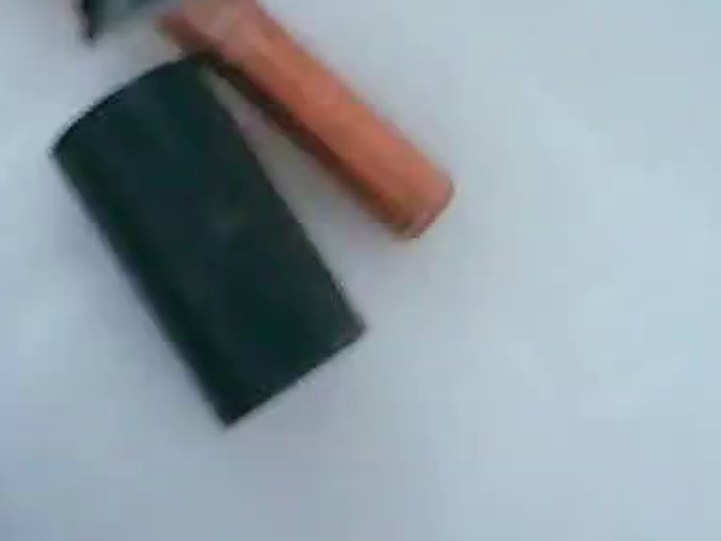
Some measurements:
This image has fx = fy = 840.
- At what distance from the camera does the surface at (x=664, y=181) appear? Answer in a sentence.
- From the viewpoint of this photo, the surface at (x=664, y=181) is 218 mm away.
- How far does the surface at (x=597, y=261) lie from the point of view of this shot? Answer in a sentence.
- The distance between the lens and the surface at (x=597, y=261) is 218 mm.
- What's the camera depth reading for the surface at (x=62, y=51)? Answer in a sentence.
- Looking through the camera, the surface at (x=62, y=51) is about 210 mm away.
